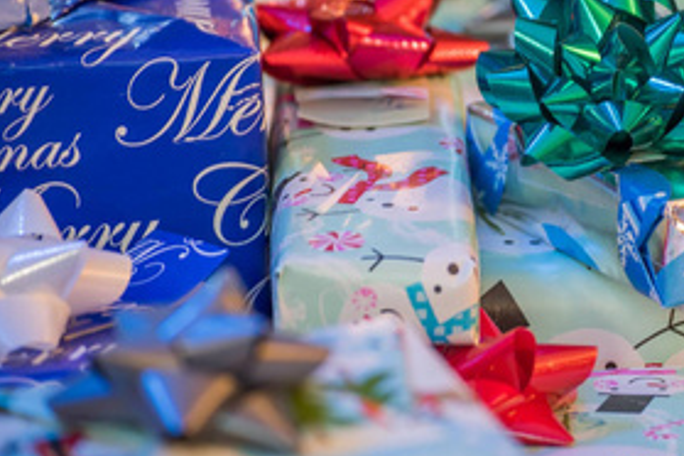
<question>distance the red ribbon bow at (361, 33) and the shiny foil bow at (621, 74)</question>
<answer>About 11.8cm</answer>
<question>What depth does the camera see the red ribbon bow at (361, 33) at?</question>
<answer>About 70.6cm</answer>
